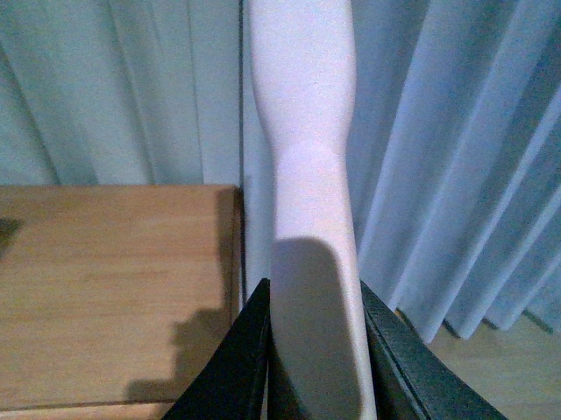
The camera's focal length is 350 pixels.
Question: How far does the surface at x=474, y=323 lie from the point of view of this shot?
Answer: 93.3 centimeters

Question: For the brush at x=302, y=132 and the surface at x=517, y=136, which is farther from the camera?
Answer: The surface at x=517, y=136

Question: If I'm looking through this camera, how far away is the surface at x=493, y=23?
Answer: 49.8 centimeters

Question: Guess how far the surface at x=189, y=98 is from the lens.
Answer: 57.4 centimeters

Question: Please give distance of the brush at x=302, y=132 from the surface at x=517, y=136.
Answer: 66.1 centimeters

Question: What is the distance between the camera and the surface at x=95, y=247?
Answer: 51.6 centimeters

